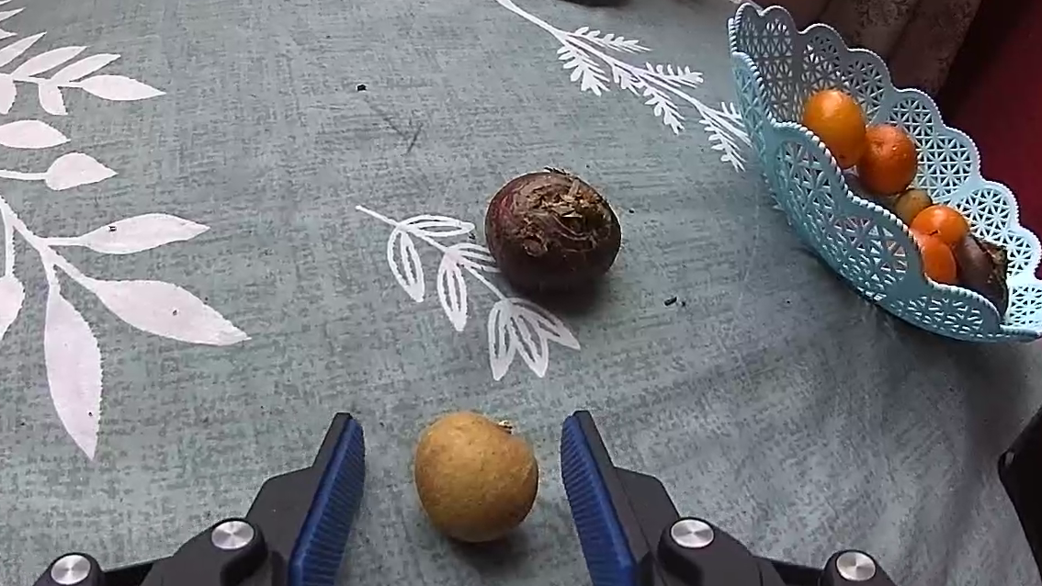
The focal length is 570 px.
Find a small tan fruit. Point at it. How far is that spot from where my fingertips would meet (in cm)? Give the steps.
Where the fingertips would meet: pixel (461, 429), depth ≈ 13.1 cm
Small tan fruit: pixel (475, 473), depth ≈ 10.6 cm
Forward = object depth − fingertip depth = 10.6 − 13.1 = -2.5 cm
Right of the fingertips ≈ 0.3 cm
Down from the fingertips ≈ 0.2 cm
Total distance = √(forward² + right² + down²) = √((-2.5)² + 0.3² + 0.2²) = 2.5 cm
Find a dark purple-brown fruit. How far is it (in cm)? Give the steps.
Location: (551, 229)
Edges: (495, 259), (608, 203)
Apparent size = √((608 − 495)² + (259 − 203)²) = 126 px
Real size ≈ 3.8 cm
Depth = focal length × real size ÷ apparent size = 570 × 3.8 ÷ 126 = 17.2 cm
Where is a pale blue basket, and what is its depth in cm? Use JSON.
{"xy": [781, 63], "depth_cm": 26.1}
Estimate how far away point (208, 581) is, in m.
0.063
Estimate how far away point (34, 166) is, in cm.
16.0
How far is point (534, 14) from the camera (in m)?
0.282
